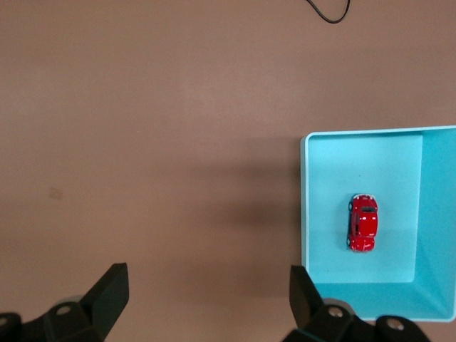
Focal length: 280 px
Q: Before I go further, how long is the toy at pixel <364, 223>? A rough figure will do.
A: 4 inches
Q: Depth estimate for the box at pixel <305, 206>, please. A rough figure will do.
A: 18 inches
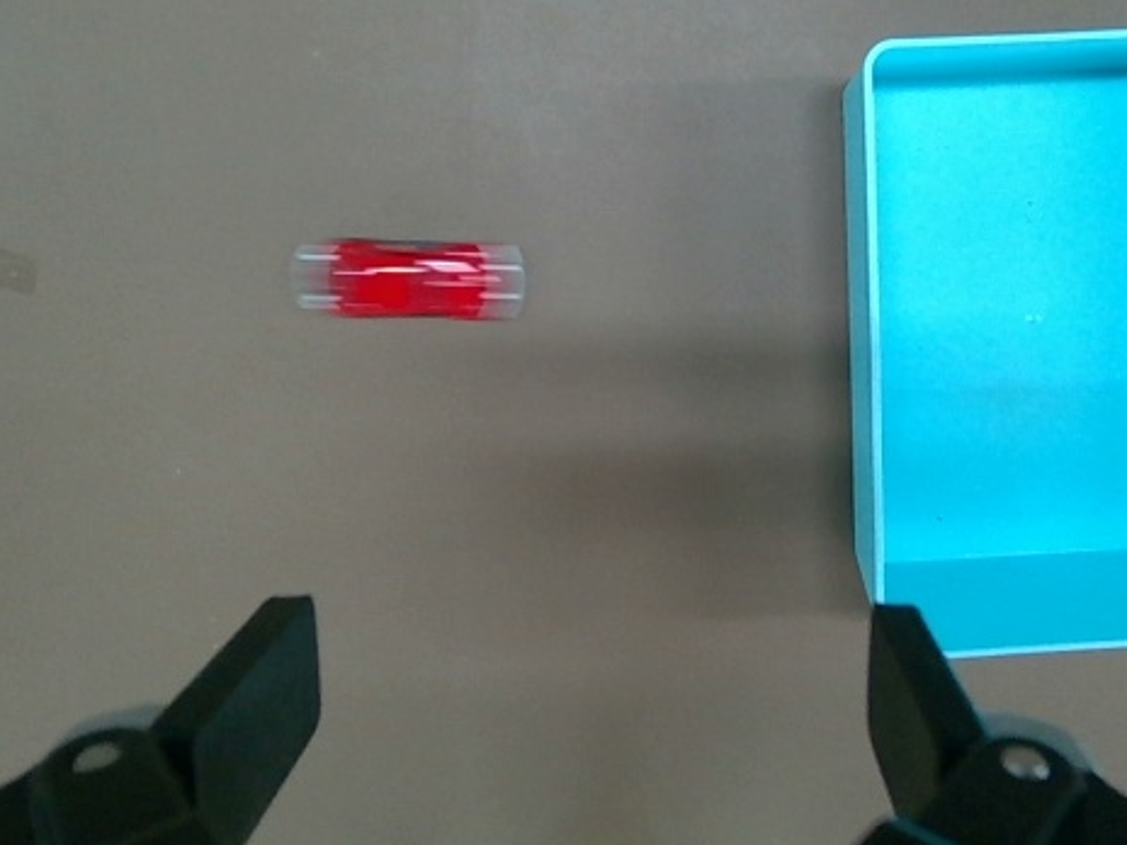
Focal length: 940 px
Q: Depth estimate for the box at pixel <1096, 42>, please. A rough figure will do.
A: 18 inches
